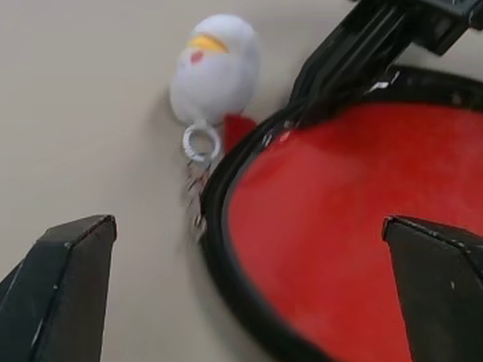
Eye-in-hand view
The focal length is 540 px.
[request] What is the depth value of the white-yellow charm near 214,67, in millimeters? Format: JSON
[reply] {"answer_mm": 287}
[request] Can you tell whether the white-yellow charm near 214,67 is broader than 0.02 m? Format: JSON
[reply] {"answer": true}
